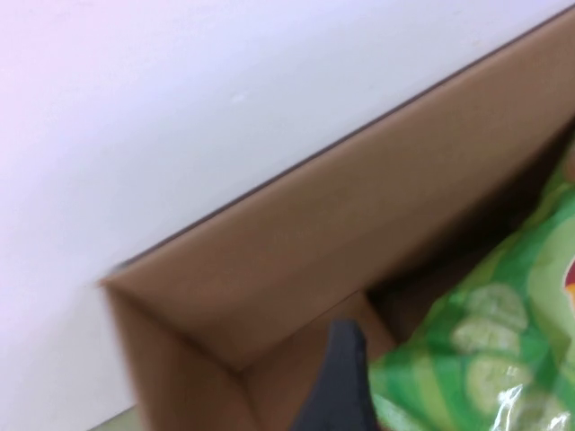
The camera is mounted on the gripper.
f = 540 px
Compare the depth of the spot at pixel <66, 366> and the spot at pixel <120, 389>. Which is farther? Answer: The spot at pixel <120, 389>
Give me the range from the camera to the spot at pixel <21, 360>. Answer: 27.1 centimeters
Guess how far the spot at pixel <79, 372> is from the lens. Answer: 30.8 centimeters
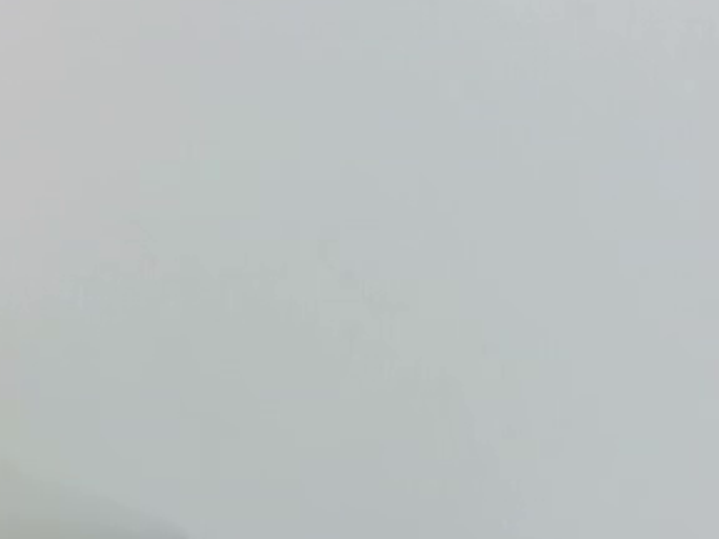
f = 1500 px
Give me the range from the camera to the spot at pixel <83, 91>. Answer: 59.0 centimeters
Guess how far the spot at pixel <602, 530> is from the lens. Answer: 61.6 centimeters
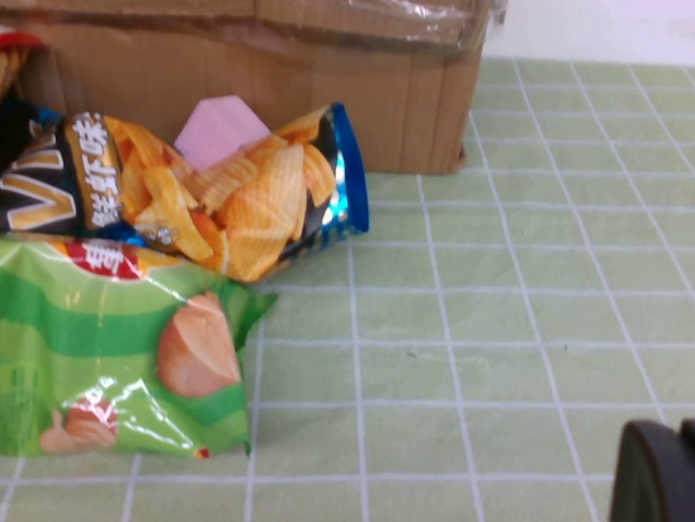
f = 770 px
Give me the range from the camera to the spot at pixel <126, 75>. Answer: 47.4 centimeters
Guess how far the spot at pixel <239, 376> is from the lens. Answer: 33.9 centimeters
